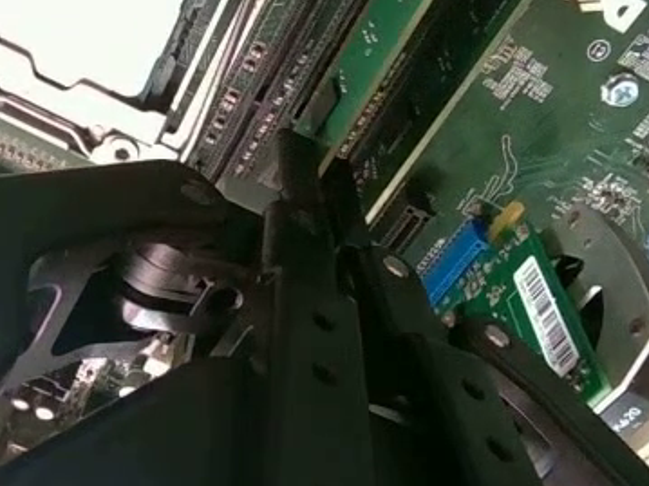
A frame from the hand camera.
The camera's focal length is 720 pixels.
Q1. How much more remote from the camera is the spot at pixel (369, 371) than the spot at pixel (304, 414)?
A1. Depth difference is 0.035m.

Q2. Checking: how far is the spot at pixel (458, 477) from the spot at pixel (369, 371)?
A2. It's about 0.031m.

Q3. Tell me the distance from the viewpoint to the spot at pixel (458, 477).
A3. Roughly 0.083m from the viewpoint.

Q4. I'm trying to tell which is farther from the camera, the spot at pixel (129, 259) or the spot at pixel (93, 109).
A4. It would be the spot at pixel (93, 109).

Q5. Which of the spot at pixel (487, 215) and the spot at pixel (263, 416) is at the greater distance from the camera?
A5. That would be the spot at pixel (487, 215).

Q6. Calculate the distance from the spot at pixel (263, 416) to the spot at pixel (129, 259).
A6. My estimate is 0.043m.

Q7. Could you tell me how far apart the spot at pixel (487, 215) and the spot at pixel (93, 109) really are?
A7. Around 0.105m, point to point.

